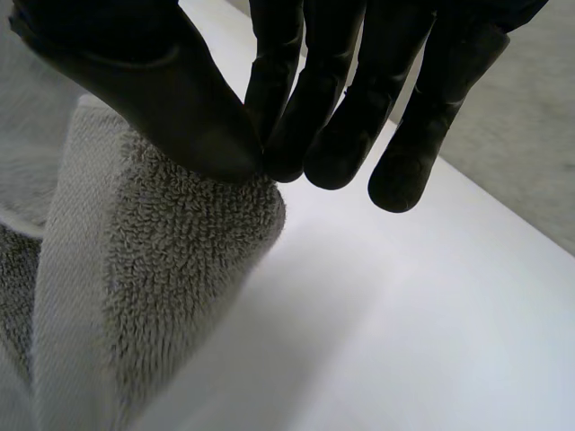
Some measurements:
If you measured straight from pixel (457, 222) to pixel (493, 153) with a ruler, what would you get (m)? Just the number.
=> 0.181
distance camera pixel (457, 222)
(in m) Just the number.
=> 0.519
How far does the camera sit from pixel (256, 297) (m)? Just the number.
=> 0.328
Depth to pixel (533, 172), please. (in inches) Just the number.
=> 22.9
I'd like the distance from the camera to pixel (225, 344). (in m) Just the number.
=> 0.293
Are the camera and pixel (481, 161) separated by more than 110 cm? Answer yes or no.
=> no
